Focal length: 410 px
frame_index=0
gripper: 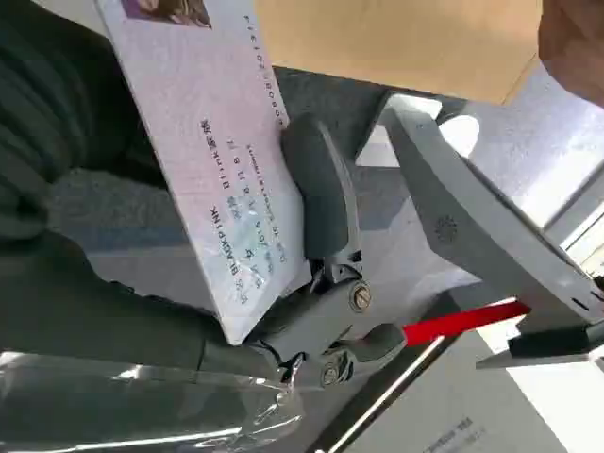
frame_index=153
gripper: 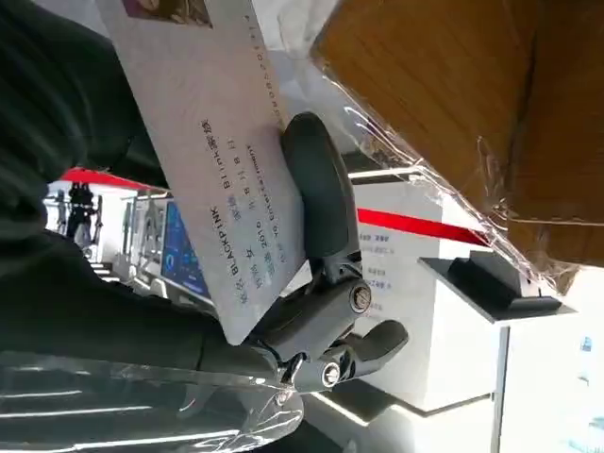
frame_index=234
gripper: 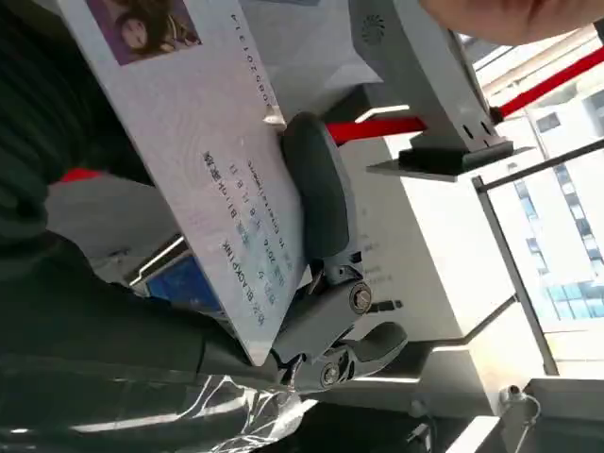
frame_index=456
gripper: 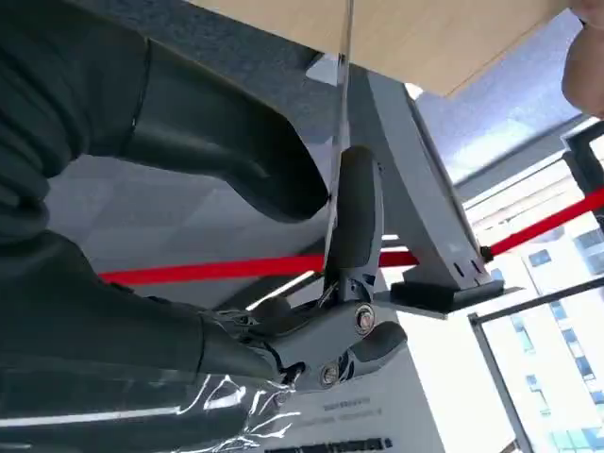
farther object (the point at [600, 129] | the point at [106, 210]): the point at [600, 129]
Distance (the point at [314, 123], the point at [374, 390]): 2.32 meters
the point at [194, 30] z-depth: 1.31 meters
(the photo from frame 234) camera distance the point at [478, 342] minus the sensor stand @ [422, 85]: 1.98 meters
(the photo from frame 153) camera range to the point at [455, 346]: 3.30 meters
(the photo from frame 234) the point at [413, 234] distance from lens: 3.25 meters
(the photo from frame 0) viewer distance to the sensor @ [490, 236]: 1.17 meters
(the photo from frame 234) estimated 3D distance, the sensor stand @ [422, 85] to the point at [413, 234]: 2.20 meters
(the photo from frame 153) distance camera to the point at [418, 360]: 3.20 meters
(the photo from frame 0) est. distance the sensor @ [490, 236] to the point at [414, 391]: 2.78 meters
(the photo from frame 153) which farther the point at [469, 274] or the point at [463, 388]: the point at [463, 388]
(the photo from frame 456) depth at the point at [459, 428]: 3.01 meters
